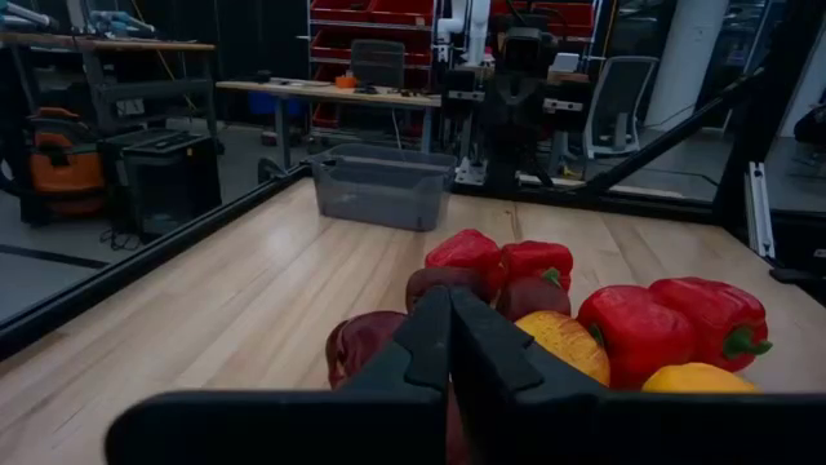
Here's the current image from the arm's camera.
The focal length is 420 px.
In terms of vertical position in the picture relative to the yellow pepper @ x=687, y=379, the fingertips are further up.
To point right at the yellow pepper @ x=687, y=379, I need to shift 5.9 inches right and 4.2 inches down.
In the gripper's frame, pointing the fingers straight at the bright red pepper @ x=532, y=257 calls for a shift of 3.9 inches right and 3.9 inches down.
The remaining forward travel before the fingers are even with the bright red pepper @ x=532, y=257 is 10.7 inches.
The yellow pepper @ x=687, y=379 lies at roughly 9.6 inches from the camera.
